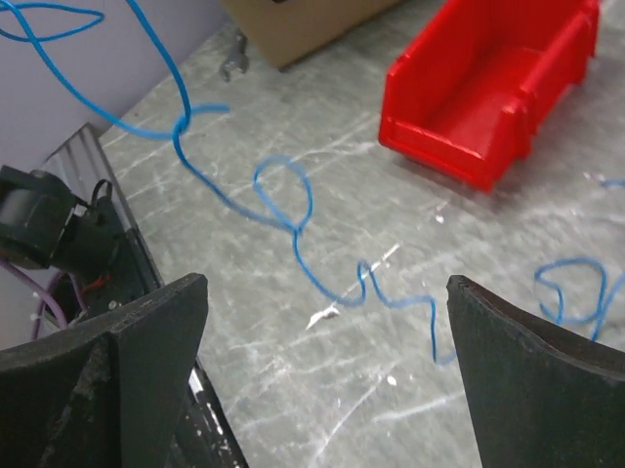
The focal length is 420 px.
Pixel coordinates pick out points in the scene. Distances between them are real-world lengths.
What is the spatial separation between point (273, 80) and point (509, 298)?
15.99 inches

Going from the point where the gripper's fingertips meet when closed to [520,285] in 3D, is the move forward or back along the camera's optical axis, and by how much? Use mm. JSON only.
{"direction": "forward", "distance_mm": 163}

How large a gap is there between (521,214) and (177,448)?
0.359m

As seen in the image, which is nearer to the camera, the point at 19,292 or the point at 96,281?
the point at 96,281

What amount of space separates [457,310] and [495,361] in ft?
0.110

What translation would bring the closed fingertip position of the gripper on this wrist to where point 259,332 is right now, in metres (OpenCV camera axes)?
(-0.054, 0.074, 0.250)

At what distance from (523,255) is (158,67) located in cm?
64.0

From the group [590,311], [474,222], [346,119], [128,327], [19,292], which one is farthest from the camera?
[19,292]

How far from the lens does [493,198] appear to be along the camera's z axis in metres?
0.353

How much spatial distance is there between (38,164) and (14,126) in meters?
0.073

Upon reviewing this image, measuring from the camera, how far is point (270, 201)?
0.467 m

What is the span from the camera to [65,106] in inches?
26.96

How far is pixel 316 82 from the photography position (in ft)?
1.709

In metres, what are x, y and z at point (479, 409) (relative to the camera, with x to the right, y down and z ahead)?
(0.045, 0.048, 0.112)

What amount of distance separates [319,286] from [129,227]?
0.283 metres

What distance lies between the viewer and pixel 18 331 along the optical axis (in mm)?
547

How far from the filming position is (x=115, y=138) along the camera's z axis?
66.8 cm

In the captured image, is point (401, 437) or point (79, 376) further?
point (401, 437)

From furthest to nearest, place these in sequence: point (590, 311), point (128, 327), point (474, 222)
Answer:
1. point (474, 222)
2. point (590, 311)
3. point (128, 327)

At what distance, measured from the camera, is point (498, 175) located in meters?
0.340

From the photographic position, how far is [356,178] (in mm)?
427

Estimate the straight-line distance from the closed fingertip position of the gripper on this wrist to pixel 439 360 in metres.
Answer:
0.206

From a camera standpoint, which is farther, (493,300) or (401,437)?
(401,437)

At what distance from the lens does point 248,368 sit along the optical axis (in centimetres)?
38.8

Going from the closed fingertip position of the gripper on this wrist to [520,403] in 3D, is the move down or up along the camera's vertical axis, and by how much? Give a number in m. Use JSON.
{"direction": "down", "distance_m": 0.017}

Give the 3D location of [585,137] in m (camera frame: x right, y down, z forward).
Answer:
(0.231, -0.081, 0.340)

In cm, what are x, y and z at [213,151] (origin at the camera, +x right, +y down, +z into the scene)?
(-12.5, -10.5, 55.0)
